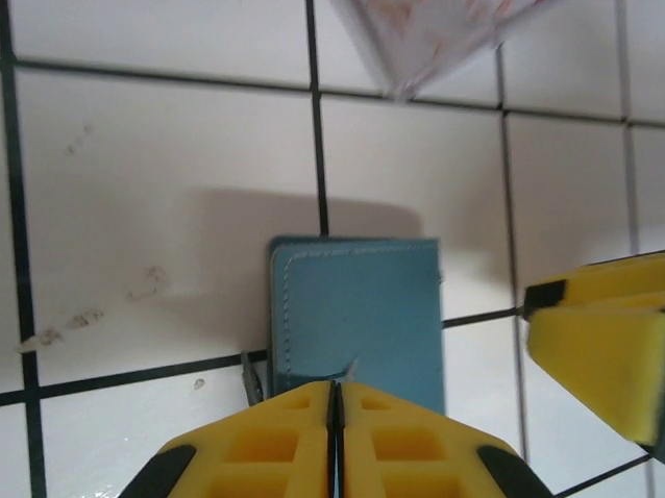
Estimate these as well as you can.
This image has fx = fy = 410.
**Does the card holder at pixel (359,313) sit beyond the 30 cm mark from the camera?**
no

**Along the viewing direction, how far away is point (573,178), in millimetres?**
around 224 mm

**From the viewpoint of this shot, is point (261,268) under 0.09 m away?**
no

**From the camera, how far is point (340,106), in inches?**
around 6.6 in

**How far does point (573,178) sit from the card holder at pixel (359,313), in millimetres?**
around 162 mm

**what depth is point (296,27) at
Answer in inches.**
around 6.3 in

